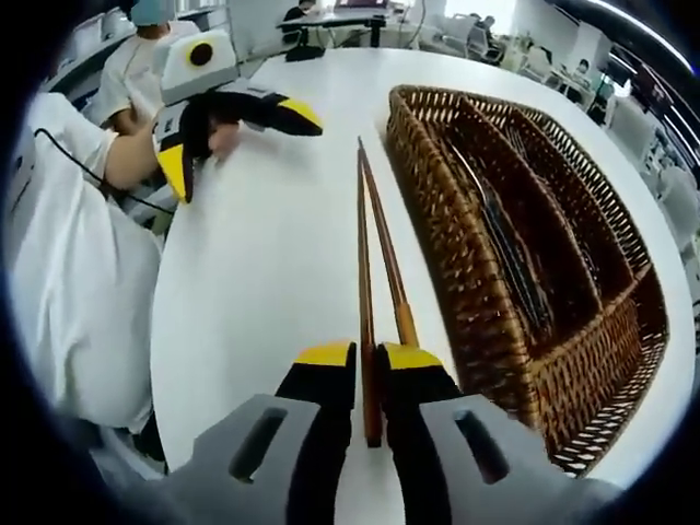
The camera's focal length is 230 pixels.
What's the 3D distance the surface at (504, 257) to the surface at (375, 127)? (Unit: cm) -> 20.3
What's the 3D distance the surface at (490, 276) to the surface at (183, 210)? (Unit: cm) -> 24.8
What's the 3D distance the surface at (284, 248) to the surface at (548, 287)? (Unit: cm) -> 20.7
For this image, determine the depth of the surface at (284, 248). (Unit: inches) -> 6.1
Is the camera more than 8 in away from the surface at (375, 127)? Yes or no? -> Yes
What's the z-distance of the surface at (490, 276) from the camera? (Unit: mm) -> 104
